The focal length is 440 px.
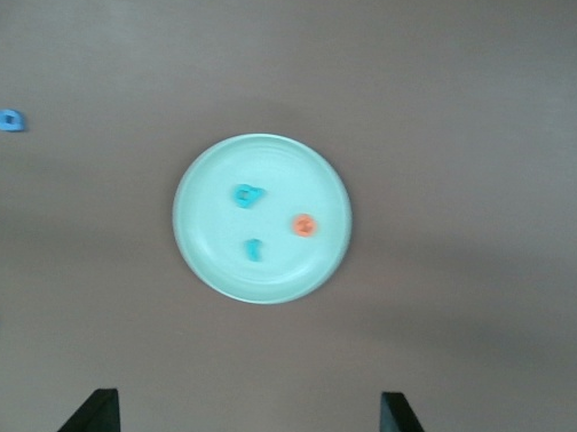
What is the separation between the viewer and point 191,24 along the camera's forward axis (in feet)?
1.613

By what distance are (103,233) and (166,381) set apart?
21.4cm

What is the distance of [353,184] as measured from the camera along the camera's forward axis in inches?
20.35

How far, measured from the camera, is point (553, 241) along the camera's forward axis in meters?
0.518

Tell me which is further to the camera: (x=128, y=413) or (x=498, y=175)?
(x=128, y=413)

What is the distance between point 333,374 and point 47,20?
0.540 m

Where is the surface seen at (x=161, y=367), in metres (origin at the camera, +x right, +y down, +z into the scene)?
(-0.169, 0.202, 0.577)

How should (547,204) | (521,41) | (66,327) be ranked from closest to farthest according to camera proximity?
(521,41) → (547,204) → (66,327)

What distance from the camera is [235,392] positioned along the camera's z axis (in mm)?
579

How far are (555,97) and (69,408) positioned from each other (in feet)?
2.383

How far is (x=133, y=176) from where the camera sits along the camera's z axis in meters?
0.528

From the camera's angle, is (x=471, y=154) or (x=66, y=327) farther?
(x=66, y=327)

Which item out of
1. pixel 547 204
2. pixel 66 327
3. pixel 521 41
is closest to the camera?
pixel 521 41

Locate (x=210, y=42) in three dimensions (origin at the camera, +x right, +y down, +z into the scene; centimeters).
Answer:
(-8.6, -19.0, 49.4)

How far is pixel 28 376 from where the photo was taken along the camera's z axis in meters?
0.592

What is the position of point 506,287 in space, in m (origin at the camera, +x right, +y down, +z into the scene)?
(0.263, 0.087, 0.532)

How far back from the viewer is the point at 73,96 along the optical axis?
0.513m

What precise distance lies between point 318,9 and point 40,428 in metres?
0.662

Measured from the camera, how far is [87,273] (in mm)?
557

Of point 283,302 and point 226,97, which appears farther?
point 283,302

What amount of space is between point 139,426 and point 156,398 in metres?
0.055

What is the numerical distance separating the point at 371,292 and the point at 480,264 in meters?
0.133

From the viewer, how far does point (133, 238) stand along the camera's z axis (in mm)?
544
